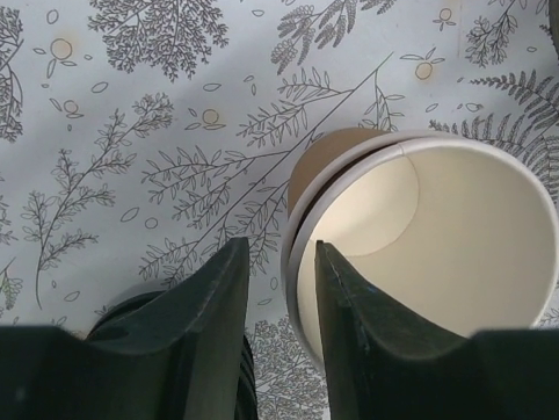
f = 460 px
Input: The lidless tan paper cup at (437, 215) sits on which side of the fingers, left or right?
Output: right
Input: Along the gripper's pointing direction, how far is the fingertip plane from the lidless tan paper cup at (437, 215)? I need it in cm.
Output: 4.9
